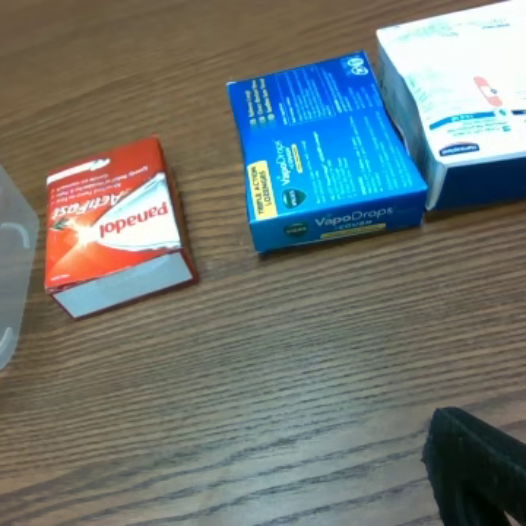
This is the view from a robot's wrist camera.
**Is the pointing axis of your fingers within 2 cm of the red Panadol box located at column 114, row 225?**
No

**can u tell if the white box located at column 506, row 94 is left or right of gripper**
right

**How far should the fingers shift up or down, in the wrist frame, to be in line with the white box located at column 506, row 94? I need it in centimetres.**
up 5.1

**How far does the hand have to reach forward to get level with the white box located at column 506, row 94? I need it in centimetres.**
15.6

**What is the forward (approach-axis) distance from the jaw tips to the red Panadol box located at column 114, row 225? I need it in centimetres.**
15.4

